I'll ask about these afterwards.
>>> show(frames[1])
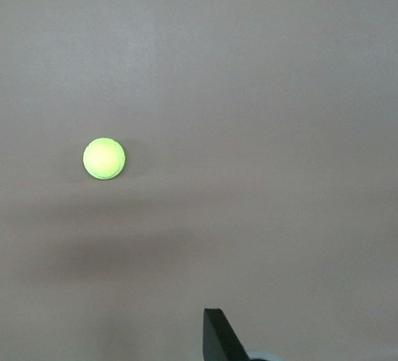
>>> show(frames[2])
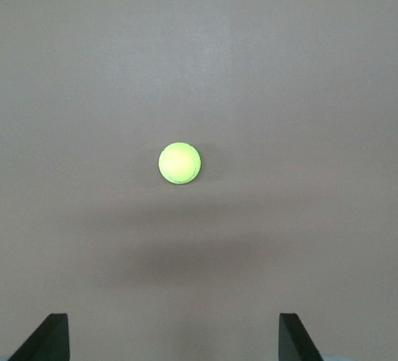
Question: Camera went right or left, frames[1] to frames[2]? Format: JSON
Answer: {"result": "left"}

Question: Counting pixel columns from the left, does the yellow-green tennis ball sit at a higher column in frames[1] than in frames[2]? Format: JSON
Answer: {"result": "no"}

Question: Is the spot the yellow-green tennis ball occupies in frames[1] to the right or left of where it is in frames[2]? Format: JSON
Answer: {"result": "left"}

